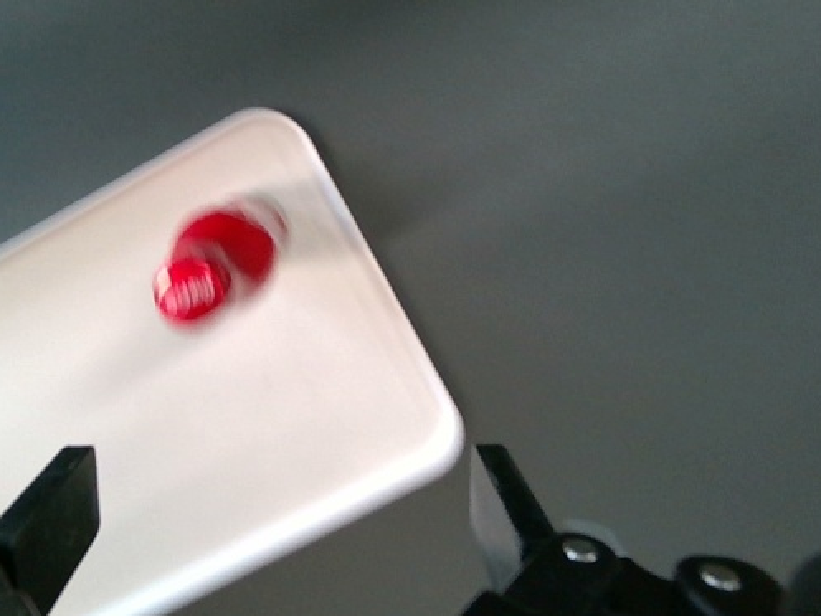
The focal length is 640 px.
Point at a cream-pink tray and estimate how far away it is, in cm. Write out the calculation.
Position in the image: (32, 403)
Edge pixels: (35, 227), (228, 582)
Apparent size = √((228 - 35)² + (582 - 227)²) = 404 px
Physical size ≈ 26.5 cm
Depth = focal length · physical size / apparent size = 640 · 26.5 / 404 = 42.0 cm
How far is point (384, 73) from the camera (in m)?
0.39
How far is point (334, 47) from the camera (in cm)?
38.8
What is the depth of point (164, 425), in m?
0.41
